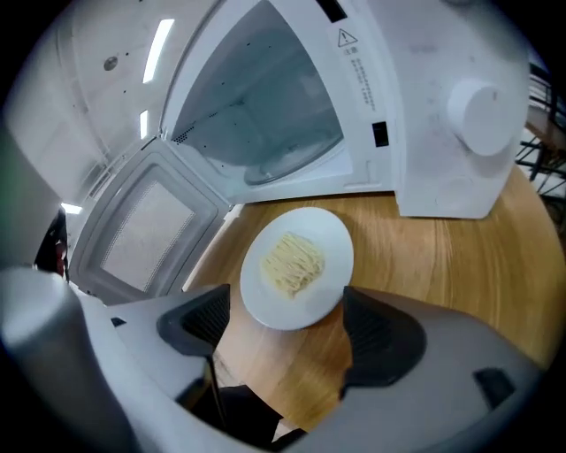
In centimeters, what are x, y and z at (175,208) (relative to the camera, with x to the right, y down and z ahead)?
(-22.9, -3.2, 23.6)

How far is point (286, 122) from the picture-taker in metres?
0.32

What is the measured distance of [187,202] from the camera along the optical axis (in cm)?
25.4

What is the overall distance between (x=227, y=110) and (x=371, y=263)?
0.45 meters

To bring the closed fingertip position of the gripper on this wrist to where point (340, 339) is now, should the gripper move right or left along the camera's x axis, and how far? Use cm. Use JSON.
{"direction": "right", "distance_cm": 5.6}

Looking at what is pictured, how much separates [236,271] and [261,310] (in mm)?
95

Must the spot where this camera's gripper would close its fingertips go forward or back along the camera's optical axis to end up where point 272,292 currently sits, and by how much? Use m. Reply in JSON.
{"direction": "forward", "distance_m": 0.040}

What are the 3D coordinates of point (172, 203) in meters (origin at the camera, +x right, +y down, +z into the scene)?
(-0.233, -0.043, 0.230)

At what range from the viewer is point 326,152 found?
0.586 feet

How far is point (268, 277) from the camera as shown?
161mm

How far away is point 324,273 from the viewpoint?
132mm

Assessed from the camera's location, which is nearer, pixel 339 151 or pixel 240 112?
pixel 339 151

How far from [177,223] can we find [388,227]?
36.0cm

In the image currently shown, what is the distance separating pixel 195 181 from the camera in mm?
256

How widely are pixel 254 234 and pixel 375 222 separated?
0.19 meters

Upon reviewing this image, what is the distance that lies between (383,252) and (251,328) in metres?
0.17

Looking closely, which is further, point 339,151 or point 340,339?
point 339,151

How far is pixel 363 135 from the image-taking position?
94mm

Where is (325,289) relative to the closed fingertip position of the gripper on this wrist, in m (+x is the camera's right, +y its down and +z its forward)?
(0.048, 0.012, 0.014)

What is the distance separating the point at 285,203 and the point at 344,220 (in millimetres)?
118

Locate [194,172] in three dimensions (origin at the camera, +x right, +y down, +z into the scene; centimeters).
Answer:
(-19.6, -11.2, 24.8)

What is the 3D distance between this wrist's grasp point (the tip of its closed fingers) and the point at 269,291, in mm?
52

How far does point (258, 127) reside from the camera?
363 millimetres

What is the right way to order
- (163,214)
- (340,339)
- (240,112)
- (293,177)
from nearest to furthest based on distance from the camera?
(340,339) → (293,177) → (163,214) → (240,112)

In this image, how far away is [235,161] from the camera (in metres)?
0.33

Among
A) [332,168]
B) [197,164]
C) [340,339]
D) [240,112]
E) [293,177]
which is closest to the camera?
[340,339]
